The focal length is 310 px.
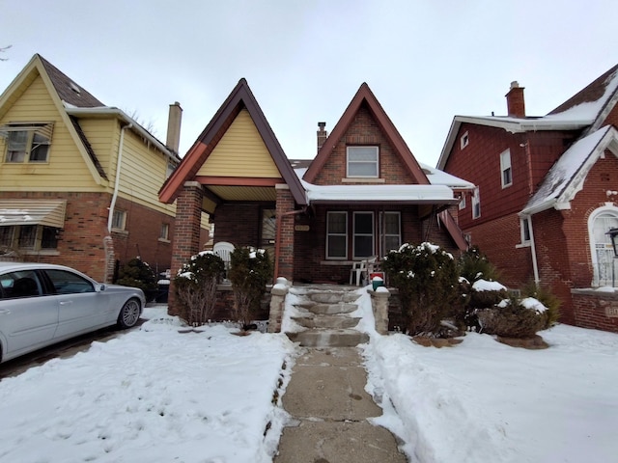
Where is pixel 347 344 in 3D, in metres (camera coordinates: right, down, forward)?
(0.71, 2.10, 5.66)

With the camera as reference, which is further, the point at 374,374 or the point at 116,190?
the point at 116,190

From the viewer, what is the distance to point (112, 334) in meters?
6.29

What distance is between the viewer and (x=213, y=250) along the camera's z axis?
8570 mm

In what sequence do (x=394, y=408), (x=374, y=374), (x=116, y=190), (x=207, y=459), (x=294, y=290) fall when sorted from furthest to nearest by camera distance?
(x=116, y=190) > (x=294, y=290) > (x=374, y=374) > (x=394, y=408) > (x=207, y=459)

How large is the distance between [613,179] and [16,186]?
65.2 ft

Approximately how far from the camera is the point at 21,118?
35.9 feet

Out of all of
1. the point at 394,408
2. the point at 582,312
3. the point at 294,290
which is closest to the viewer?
the point at 394,408

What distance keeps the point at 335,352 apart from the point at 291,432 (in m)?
2.45

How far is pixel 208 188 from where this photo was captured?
906cm

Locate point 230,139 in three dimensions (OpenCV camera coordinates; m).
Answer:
(-2.13, -2.50, 8.29)

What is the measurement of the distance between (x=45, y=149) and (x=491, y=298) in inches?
569

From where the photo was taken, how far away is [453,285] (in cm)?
584

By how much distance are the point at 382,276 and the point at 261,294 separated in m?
2.85

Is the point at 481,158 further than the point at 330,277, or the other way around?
the point at 481,158

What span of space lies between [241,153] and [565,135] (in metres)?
12.2

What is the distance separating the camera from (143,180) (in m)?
12.7

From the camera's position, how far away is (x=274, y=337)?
559 centimetres

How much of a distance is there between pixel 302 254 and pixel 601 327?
8464 mm

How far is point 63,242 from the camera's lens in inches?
408

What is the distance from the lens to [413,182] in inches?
405

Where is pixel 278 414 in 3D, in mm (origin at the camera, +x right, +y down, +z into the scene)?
(-323, 1941, 3242)
